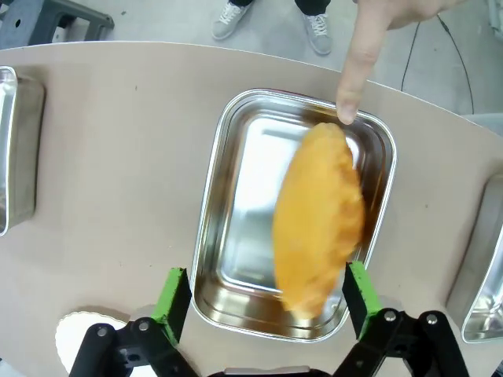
The breadth of the golden-brown bread at <318, 220> is about 2.7 inches.
Checking the container at <262, 125> against the golden-brown bread at <318, 220>, the one with less depth is the golden-brown bread.
